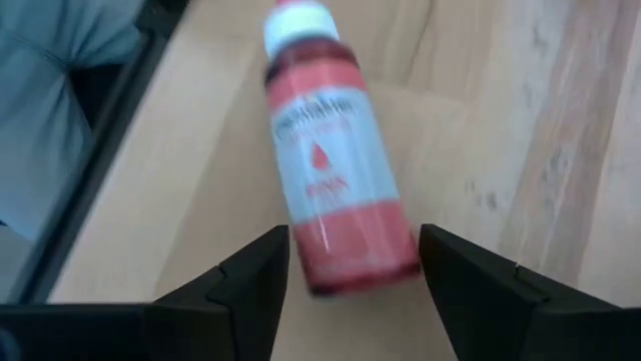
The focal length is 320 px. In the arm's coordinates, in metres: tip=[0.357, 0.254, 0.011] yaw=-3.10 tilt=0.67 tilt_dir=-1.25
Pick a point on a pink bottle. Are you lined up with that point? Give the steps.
Pink bottle: pixel (329, 181)
Where the gripper would land, going straight down: (353, 236)
Error right in the image ≈ -0.003 m
Error up in the image ≈ 0.012 m
Image right, in the arm's axes = (cos(yaw), sin(yaw)) = (cos(-3.10), sin(-3.10)) = (-0.999, -0.042)
Image up, in the arm's axes = (-sin(yaw), cos(yaw)) = (0.042, -0.999)
Move = error right × image right + error up × image up = -0.003 × (-0.999, -0.042) + 0.012 × (0.042, -0.999) = (0.004, -0.012) m
Target = tip + move = (0.357, 0.254) + (0.004, -0.012) = (0.361, 0.242) m
Distance to move = √(0.004² + (-0.012)²) = 0.013 m
Lined up (within 0.02 m)? 0.013 < 0.02, so yes
